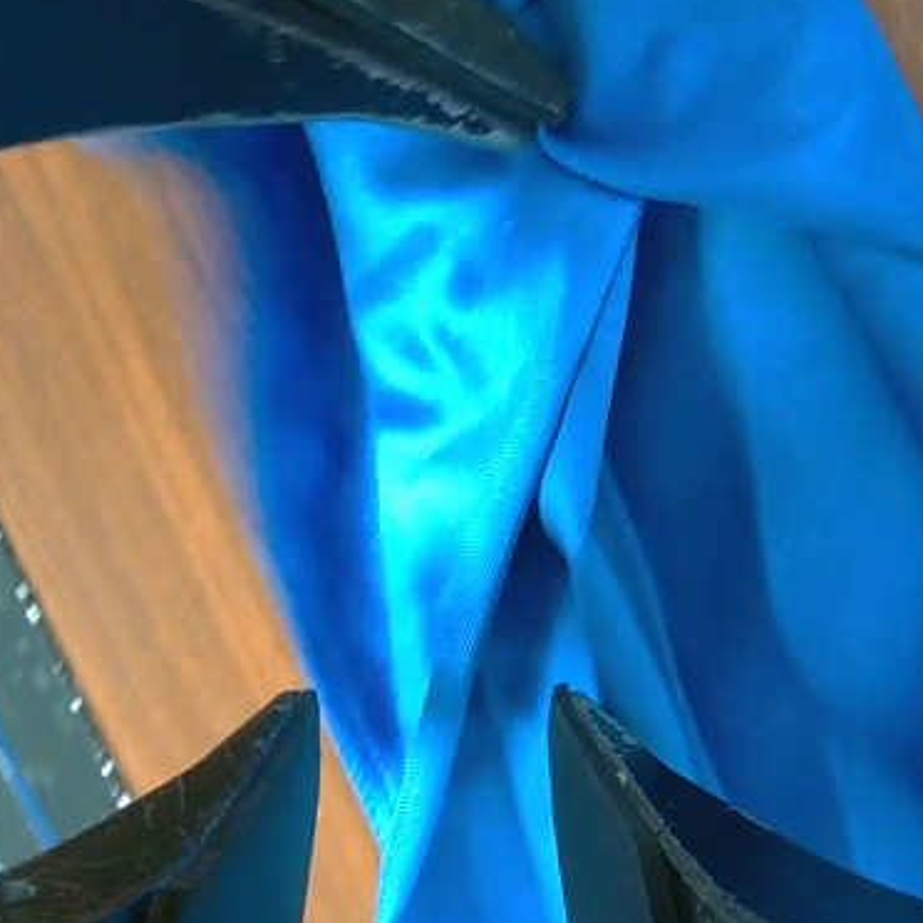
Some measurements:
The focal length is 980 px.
the bright blue satin cloth napkin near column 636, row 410 left/right from fingers = Right 32 millimeters.
forward distance from fingertips along the gripper's axis to the bright blue satin cloth napkin = 38 millimeters.
